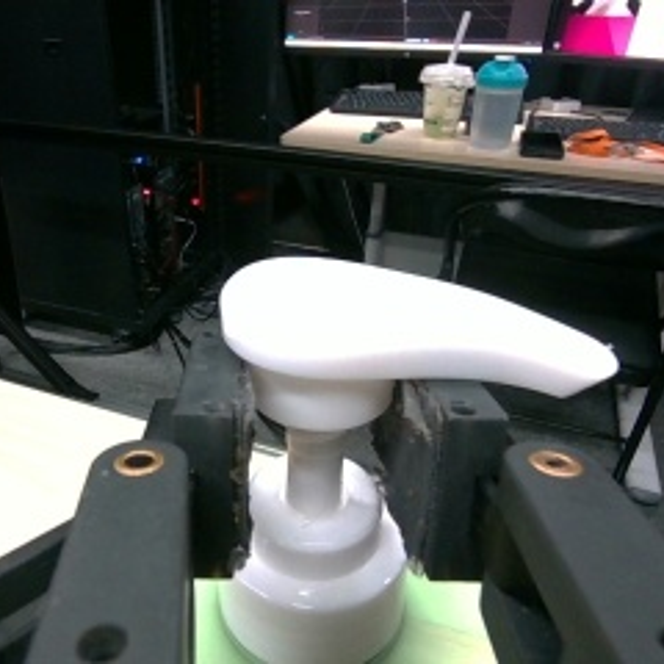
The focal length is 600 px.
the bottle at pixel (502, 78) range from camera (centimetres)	105.5
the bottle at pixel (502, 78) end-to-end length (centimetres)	15.6
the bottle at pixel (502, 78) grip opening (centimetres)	7.7
